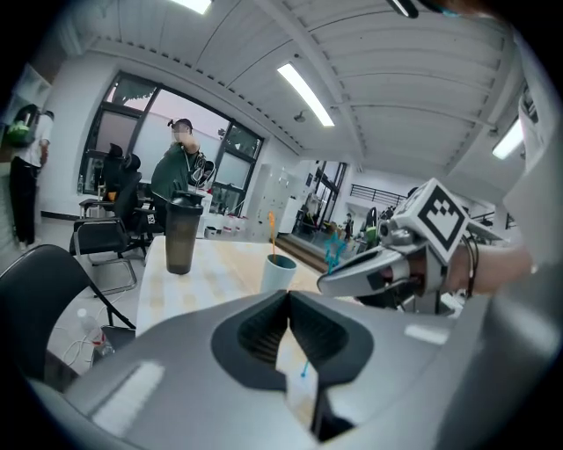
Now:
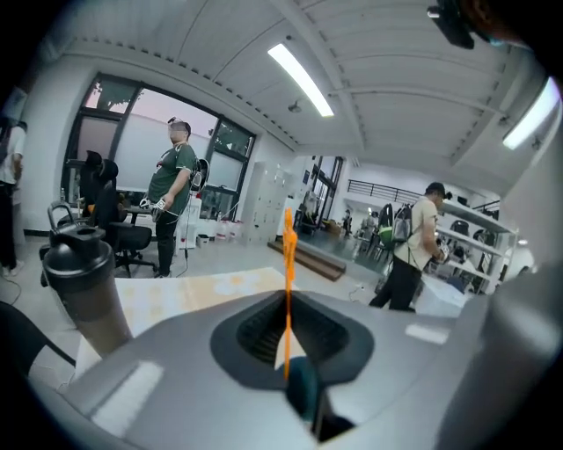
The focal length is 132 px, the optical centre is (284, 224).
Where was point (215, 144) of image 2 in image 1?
[226, 145]
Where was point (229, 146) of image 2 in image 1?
[237, 146]
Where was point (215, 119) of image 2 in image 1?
[227, 122]
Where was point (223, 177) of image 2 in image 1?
[231, 175]
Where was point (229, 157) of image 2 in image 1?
[238, 158]
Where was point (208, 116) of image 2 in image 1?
[220, 119]
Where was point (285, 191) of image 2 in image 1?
[288, 191]
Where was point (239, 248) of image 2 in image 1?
[243, 241]
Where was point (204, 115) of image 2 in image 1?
[217, 118]
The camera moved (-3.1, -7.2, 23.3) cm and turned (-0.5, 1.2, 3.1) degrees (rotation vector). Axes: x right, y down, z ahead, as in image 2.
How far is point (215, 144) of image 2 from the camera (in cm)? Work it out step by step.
Match in image 1: (226, 145)
Lens distortion: too large to triangulate
Depth ≈ 231.0 cm
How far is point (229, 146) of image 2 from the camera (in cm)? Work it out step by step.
Match in image 1: (237, 146)
Lens distortion: too large to triangulate
Depth ≈ 253.6 cm
